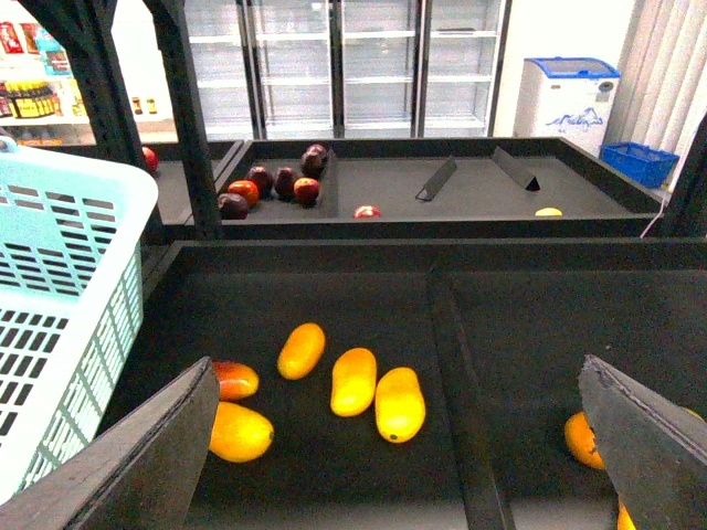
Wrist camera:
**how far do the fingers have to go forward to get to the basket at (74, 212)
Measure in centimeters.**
28.9 cm

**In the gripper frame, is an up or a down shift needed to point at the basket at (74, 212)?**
down

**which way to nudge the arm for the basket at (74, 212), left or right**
left

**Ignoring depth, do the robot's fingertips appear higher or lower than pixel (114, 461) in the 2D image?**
higher

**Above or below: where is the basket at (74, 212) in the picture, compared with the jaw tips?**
above

